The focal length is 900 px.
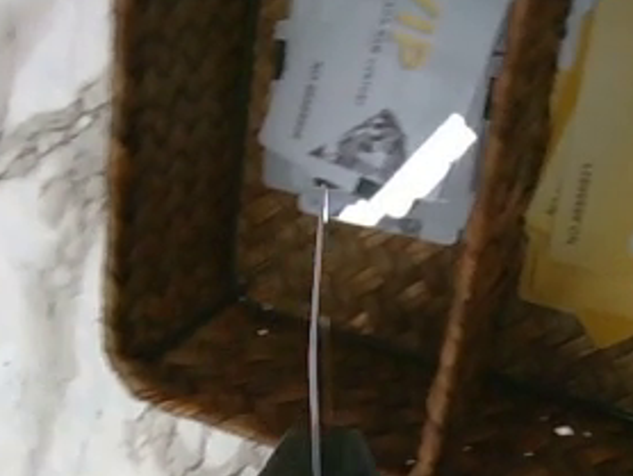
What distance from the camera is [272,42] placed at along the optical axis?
0.28 metres

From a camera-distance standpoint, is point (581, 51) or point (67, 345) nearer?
point (581, 51)

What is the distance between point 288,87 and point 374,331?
0.278ft

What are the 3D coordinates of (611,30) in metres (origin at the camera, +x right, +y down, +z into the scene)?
(0.079, -0.055, 0.242)

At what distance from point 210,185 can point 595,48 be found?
120mm

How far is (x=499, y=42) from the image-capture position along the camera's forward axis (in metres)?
0.26

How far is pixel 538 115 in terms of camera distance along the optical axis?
23.4cm

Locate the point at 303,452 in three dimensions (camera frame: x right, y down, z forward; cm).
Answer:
(-0.2, 3.1, 12.6)

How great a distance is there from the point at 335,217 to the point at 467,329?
0.279 ft

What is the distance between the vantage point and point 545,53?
0.732 ft

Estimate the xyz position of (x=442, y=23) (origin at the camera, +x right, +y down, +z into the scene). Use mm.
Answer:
(36, -60, 260)

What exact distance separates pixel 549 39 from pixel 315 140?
0.08 meters

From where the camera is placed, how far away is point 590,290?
26.6 cm

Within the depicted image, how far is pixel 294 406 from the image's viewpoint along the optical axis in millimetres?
251

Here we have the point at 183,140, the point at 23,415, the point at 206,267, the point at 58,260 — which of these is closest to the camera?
the point at 183,140

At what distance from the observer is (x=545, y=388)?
282 millimetres

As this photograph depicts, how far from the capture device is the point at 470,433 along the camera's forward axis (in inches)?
9.88

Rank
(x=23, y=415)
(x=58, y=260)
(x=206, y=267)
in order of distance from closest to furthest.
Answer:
(x=206, y=267)
(x=58, y=260)
(x=23, y=415)

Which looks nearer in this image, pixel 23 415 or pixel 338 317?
pixel 338 317

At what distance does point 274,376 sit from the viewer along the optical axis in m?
0.27

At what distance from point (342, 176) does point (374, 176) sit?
11 millimetres

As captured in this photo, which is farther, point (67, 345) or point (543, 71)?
point (67, 345)

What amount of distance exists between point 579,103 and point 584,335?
0.07 meters
